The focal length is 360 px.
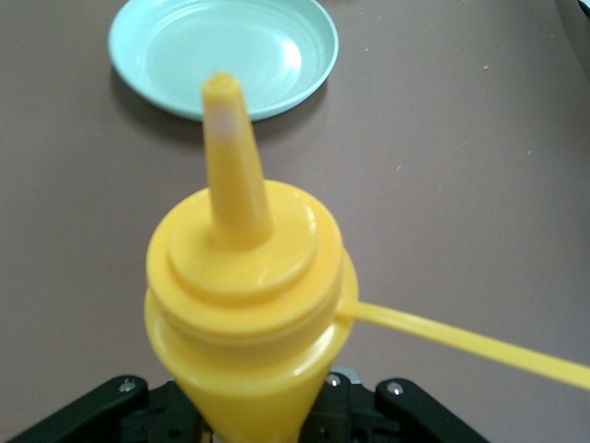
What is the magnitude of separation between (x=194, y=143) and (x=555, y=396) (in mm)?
306

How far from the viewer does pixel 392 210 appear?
0.274m

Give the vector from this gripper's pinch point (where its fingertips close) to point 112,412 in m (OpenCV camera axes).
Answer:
(-0.041, -0.006, -0.064)

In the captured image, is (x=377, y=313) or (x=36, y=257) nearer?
(x=377, y=313)

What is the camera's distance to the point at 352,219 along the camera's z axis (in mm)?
267

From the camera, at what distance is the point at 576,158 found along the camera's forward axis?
31.7 cm

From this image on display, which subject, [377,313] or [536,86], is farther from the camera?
[536,86]

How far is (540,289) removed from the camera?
254 millimetres

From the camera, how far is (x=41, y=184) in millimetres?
259

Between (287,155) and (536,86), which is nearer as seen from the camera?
(287,155)

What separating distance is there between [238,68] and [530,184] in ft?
0.899

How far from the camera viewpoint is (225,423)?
3.65 inches

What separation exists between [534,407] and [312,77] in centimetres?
29.2

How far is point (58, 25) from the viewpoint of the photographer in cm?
34.1

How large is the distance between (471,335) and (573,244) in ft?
0.422

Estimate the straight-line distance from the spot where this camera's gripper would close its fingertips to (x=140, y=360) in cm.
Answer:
9.6

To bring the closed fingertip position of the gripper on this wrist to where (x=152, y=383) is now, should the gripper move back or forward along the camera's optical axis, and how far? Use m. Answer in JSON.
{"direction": "forward", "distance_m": 0.041}

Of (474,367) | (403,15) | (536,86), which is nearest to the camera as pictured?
(474,367)

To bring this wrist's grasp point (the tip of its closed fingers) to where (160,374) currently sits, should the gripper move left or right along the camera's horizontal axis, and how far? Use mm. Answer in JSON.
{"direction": "left", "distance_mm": 69}

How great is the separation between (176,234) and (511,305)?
252 millimetres

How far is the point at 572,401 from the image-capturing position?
0.721 feet

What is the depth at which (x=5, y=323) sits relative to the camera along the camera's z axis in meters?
0.213

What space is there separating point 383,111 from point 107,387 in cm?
29.6

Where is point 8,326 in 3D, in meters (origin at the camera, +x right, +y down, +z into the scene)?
(-0.174, 0.062, 0.213)

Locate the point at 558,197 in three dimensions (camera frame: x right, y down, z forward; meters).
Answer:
(0.218, -0.022, 0.295)

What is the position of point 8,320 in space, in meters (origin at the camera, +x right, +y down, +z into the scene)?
(-0.175, 0.059, 0.214)

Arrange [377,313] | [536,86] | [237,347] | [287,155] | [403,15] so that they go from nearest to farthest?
[237,347], [377,313], [287,155], [536,86], [403,15]
